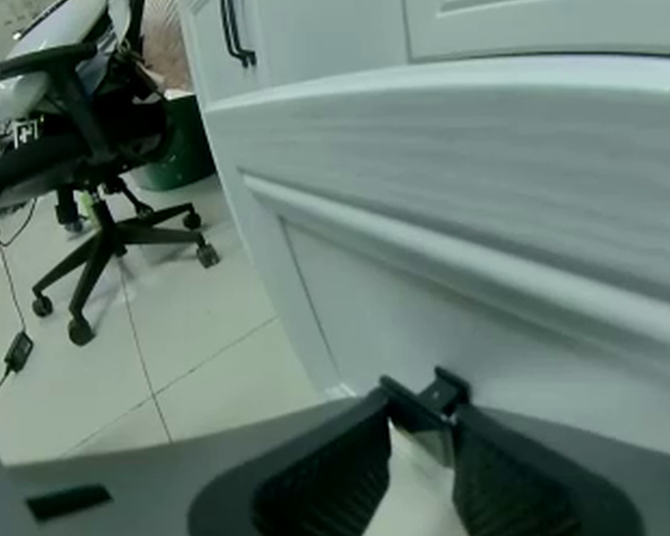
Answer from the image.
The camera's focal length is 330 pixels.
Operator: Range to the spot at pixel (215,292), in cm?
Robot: 83.7
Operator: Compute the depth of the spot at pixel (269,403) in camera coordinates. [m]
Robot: 0.525
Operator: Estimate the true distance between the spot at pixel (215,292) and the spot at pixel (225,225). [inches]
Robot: 16.9
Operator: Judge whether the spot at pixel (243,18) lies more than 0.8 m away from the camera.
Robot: No
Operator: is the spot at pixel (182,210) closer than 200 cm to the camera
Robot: Yes
